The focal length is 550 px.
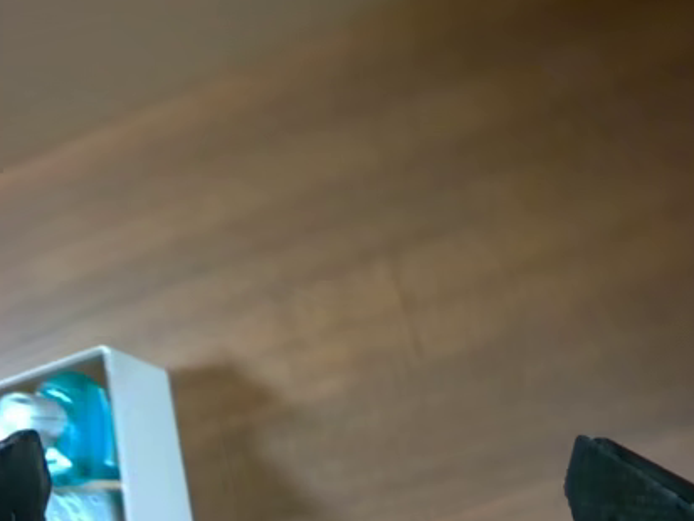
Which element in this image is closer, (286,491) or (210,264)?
(286,491)

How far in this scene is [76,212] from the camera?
0.584 m

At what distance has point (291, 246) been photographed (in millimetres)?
525

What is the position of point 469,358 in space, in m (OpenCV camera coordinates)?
(0.101, 0.081, 0.457)

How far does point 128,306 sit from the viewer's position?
20.79 inches

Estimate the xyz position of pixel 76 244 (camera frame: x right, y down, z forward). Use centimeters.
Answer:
(-28.9, -1.7, 56.8)

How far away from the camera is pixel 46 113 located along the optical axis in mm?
583

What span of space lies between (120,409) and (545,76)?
493 millimetres

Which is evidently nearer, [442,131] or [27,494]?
[27,494]

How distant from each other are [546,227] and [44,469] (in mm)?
462

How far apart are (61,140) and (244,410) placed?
39.7cm

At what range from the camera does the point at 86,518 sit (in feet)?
1.160

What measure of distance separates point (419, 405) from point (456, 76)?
1.104 feet

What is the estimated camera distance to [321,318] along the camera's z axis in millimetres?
491

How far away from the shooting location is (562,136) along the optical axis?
522 millimetres

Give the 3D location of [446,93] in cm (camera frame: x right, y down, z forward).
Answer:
(10.1, -17.1, 56.3)

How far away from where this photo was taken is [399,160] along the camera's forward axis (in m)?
0.542

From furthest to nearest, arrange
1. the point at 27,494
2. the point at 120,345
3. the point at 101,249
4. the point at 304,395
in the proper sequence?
the point at 101,249 > the point at 120,345 > the point at 304,395 > the point at 27,494

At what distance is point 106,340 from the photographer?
0.518 metres

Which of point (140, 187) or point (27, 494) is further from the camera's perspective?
point (140, 187)

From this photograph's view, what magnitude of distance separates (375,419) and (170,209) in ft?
0.989

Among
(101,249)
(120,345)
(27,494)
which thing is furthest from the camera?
(101,249)

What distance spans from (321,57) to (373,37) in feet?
0.203
